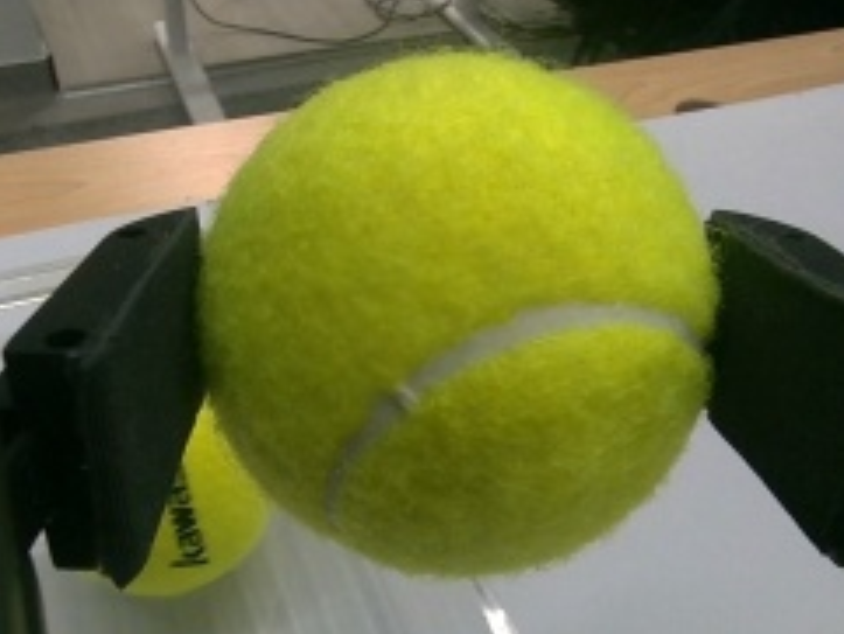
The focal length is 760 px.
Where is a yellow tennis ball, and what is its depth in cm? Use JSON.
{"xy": [457, 313], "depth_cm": 6.6}
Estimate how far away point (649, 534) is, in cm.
26.2
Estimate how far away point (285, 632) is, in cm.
22.6
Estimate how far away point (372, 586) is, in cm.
23.8
